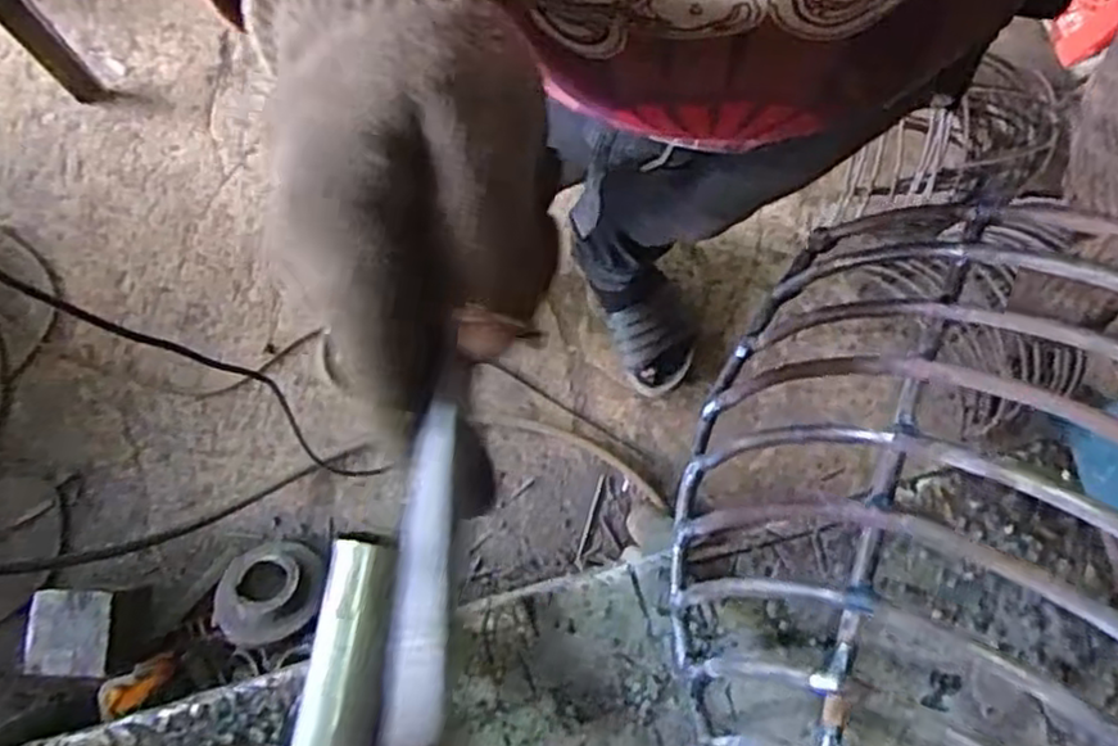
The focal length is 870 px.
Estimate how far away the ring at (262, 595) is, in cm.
110.4
